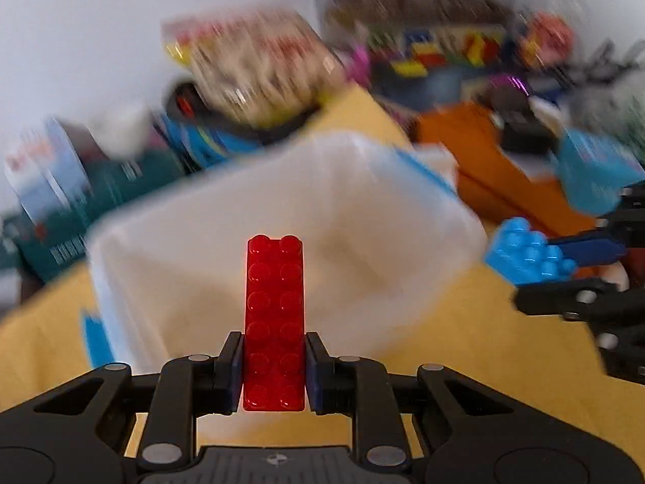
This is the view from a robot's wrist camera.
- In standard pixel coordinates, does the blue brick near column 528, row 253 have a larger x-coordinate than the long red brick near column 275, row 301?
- Yes
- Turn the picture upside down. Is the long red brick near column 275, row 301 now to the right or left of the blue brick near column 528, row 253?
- Right
